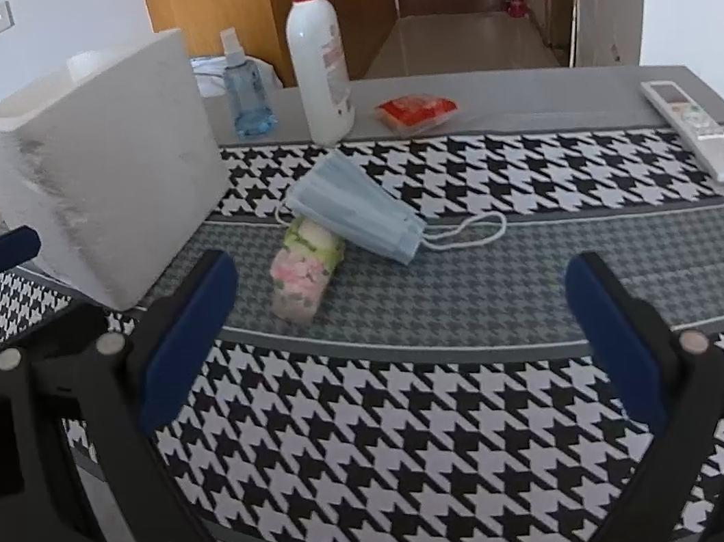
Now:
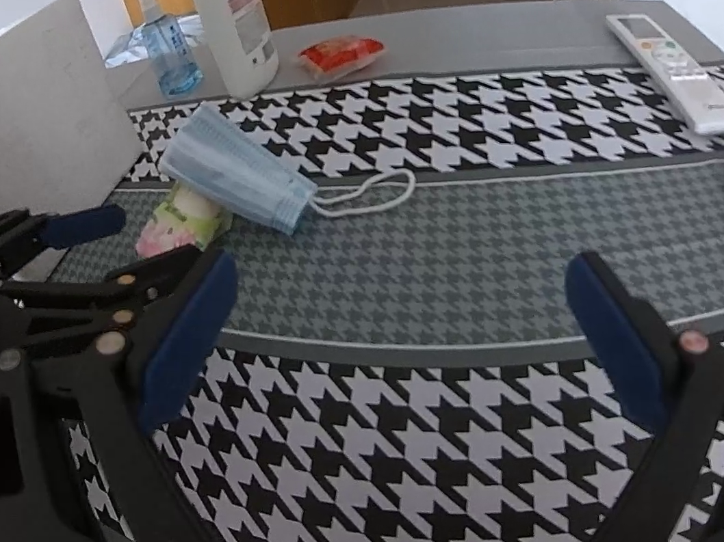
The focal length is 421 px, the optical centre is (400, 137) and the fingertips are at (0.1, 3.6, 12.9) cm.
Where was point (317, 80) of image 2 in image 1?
[400, 133]
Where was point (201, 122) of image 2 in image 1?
[333, 167]
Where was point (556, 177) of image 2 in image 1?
[614, 218]
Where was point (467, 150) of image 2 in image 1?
[541, 196]
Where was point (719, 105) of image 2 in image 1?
out of view
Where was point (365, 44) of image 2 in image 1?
[441, 103]
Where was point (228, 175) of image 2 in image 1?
[359, 213]
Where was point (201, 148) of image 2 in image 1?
[334, 190]
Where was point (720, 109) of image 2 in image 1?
out of view
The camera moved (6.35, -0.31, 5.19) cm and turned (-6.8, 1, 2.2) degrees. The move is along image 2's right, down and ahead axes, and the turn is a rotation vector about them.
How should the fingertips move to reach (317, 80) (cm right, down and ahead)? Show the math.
Match in image 1: (400, 133)
Lens distortion: small
Corrected for the turn = (400, 133) rotated by (6.8, -1, -2.2) degrees = (391, 83)
Parallax in x = 391 - 317 = 74 px
Pixels from centre = 391 - 400 = -9 px
Depth = (focal length * move right - pixels from centre * move ahead) / parallax = (421 * 6.35 - (-9) * 5.19) / 74 = (2673.35 - (-46.71)) / 74 = 2720.06 / 74 = 36.8 cm
Right of the camera = (x - centre x) * depth / focal length = (317 - 400) * 36.8 / 421 = -7.3 cm
Down from the camera = (y - centre y) * depth / focal length = (80 - 137) * 36.8 / 421 = -5.0 cm
Offset = (right, down, depth) - fingertips = (-7.3, -5.0, 36.8) - (0.1, 3.6, 12.9) = (-7.4, -8.6, 23.9) cm
Would closing now pinch that exact spot? no
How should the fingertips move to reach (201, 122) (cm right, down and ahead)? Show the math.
Match in image 1: (333, 167)
Lens distortion: too large to triangulate
Estimated depth ≈ 21.6 cm
Right of the camera ≈ -11.1 cm
Down from the camera ≈ -0.8 cm
Offset = (right, down, depth) - fingertips = (-11.1, -0.8, 21.6) - (0.1, 3.6, 12.9) = (-11.2, -4.4, 8.7) cm
Would closing now pinch that exact spot? no
